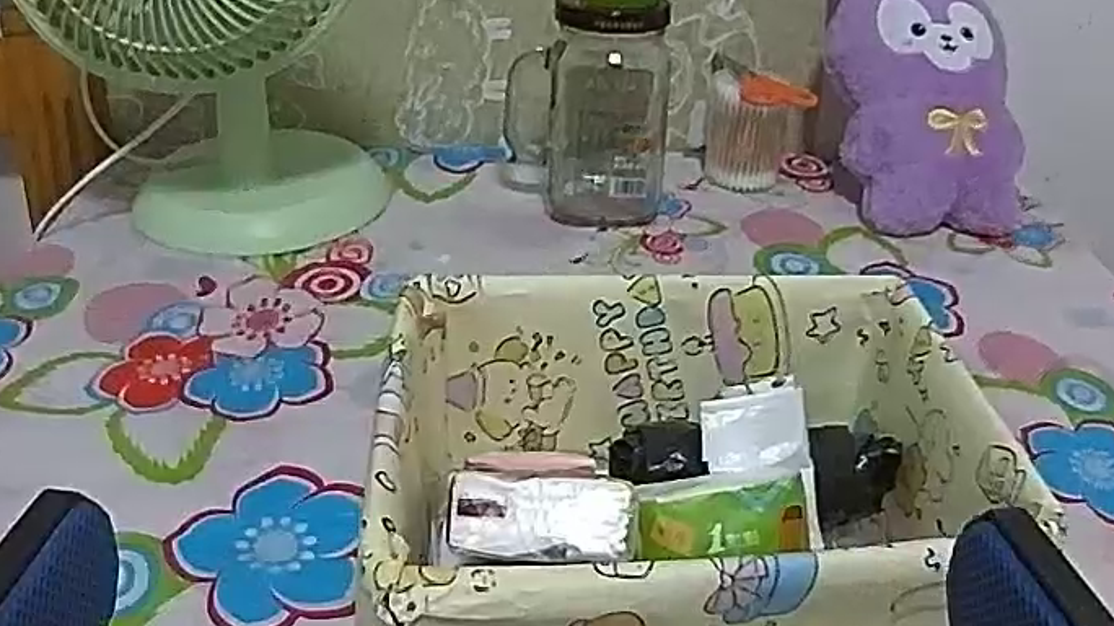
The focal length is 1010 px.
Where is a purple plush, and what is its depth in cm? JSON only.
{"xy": [934, 110], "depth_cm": 62.8}
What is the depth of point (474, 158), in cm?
74.1
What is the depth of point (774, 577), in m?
0.235
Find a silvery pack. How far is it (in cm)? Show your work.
Pixel: (531, 515)
Endpoints: (447, 515), (633, 520)
Apparent size = √((633 - 447)² + (520 - 515)²) = 186 px
Physical size ≈ 5.1 cm
Depth = focal length · physical size / apparent size = 1010 · 5.1 / 186 = 27.7 cm
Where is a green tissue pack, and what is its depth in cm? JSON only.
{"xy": [719, 515], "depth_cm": 28.9}
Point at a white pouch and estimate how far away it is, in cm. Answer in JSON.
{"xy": [754, 427], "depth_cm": 32.2}
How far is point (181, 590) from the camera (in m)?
0.345
